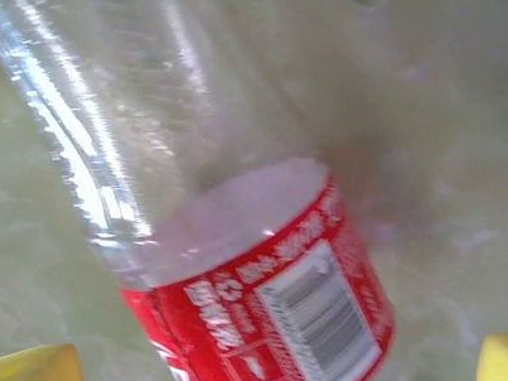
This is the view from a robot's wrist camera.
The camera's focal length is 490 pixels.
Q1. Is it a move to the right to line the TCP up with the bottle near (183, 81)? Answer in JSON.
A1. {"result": false}

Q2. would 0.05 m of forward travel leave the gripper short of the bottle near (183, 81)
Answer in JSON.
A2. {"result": true}

